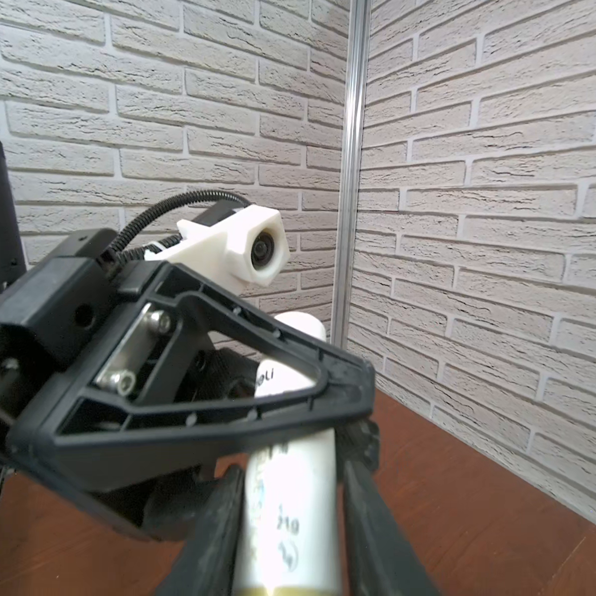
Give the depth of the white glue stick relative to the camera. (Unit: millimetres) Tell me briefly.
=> Around 72 mm.
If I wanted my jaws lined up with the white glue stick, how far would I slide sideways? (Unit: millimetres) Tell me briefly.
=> Around 1 mm to the left.
